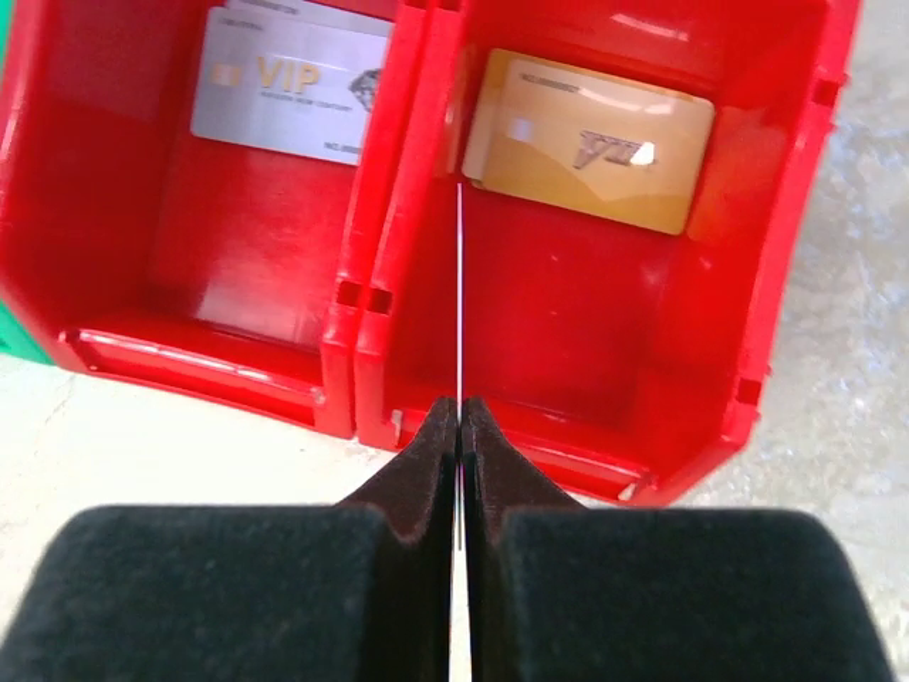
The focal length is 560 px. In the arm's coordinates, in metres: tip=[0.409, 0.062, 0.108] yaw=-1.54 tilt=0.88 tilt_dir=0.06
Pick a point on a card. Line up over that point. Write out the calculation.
Card: at (286, 85)
Where the gripper would land: (469, 382)
Error right in the picture ≈ -0.075 m
Error up in the picture ≈ 0.123 m
Picture right, in the arm's axes = (cos(yaw), sin(yaw)) = (cos(-1.54), sin(-1.54)) = (0.031, -1.000)
Picture up, in the arm's axes = (-sin(yaw), cos(yaw)) = (1.000, 0.031)
Move = error right × picture right + error up × picture up = -0.075 × (0.031, -1.000) + 0.123 × (1.000, 0.031) = (0.121, 0.079) m
Target = tip + move = (0.409, 0.062) + (0.121, 0.079) = (0.530, 0.141) m
Length of the move = √(0.121² + 0.079²) = 0.145 m
Lined up before moving (within 0.02 m)? 0.145 ≥ 0.02, so no
